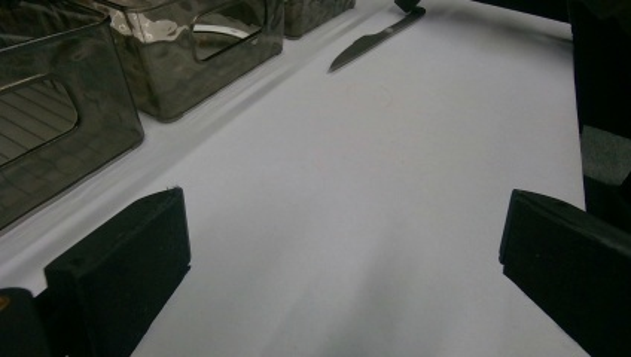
Point (x=195, y=213) and point (x=51, y=280) differ in depth, and the closer of them is point (x=51, y=280).
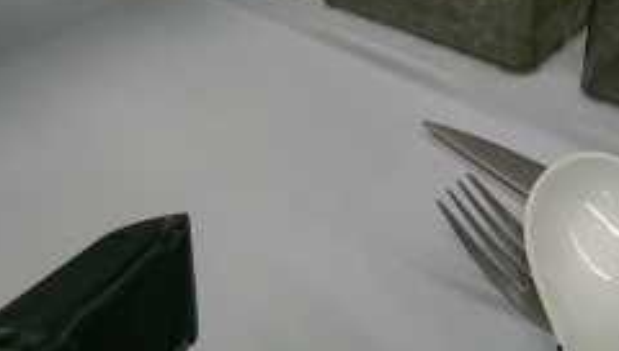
Point (x=266, y=194) and point (x=341, y=303) differ in depth, and the closer of them is point (x=341, y=303).
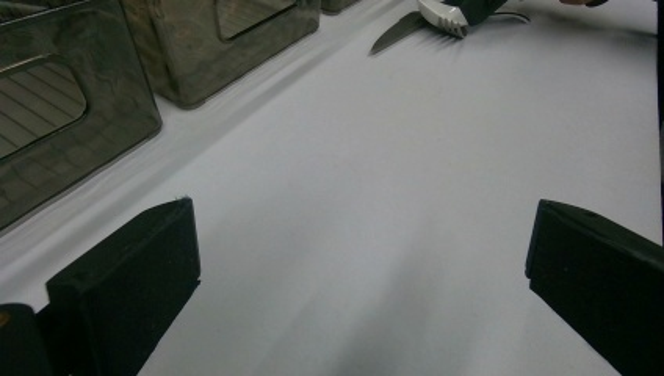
Point (x=511, y=237) and point (x=644, y=152) differ in depth, and the closer of them is point (x=511, y=237).
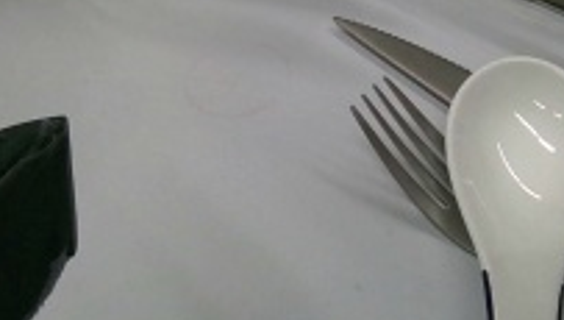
Point (x=215, y=57) and point (x=412, y=132) differ in depth, and the closer of them is point (x=412, y=132).
